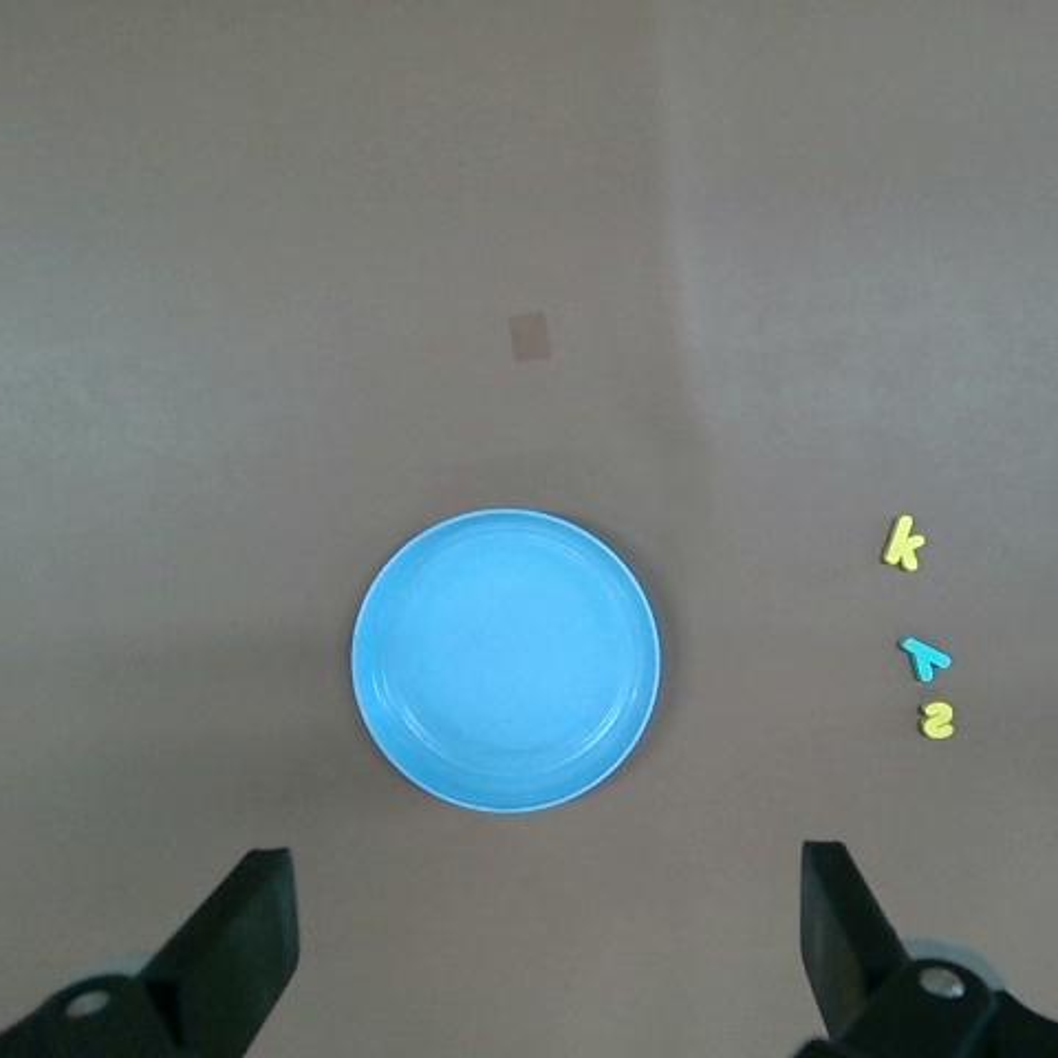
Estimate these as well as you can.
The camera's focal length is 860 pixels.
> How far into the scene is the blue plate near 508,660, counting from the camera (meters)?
0.567
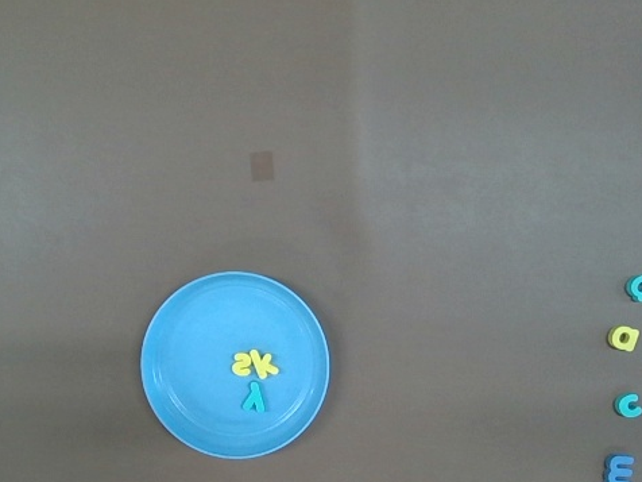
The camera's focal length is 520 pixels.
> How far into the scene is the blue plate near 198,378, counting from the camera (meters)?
0.568
